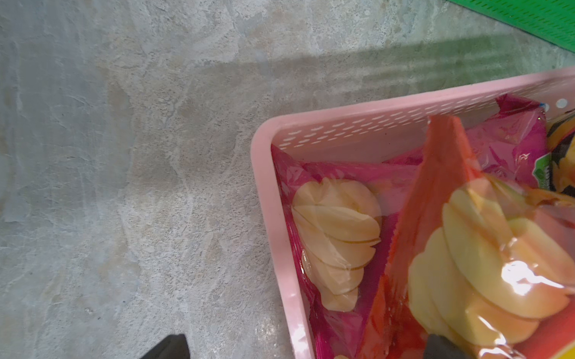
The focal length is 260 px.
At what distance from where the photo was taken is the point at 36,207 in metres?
0.19

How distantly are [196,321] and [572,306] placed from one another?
0.724 feet

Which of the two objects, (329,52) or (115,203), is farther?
(329,52)

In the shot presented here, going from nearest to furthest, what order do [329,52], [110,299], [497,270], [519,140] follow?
[497,270] < [519,140] < [110,299] < [329,52]

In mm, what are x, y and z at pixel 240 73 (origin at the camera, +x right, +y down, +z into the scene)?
(-37, -79, 219)

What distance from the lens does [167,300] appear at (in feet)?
0.66

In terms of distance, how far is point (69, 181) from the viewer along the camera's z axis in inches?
7.59

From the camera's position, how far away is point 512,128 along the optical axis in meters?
0.18

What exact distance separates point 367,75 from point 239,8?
121 mm

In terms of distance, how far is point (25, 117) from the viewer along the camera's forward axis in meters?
0.19

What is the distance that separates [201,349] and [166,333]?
29mm

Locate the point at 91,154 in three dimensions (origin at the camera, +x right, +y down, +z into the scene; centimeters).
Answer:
(-13.8, -1.6, 19.6)

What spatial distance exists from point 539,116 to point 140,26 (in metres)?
0.30

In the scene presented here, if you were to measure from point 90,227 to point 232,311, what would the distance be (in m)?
0.12

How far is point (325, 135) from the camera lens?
187 millimetres

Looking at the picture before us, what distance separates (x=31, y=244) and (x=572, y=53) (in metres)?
0.57

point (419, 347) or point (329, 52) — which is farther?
point (329, 52)

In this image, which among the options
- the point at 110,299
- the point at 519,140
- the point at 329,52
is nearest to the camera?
the point at 519,140

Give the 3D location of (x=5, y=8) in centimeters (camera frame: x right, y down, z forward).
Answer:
(-18.1, -10.3, 19.0)

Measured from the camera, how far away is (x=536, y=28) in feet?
0.87

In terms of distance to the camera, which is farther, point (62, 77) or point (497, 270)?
point (62, 77)

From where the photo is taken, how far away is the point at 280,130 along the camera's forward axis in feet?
0.46

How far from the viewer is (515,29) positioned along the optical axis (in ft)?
0.92
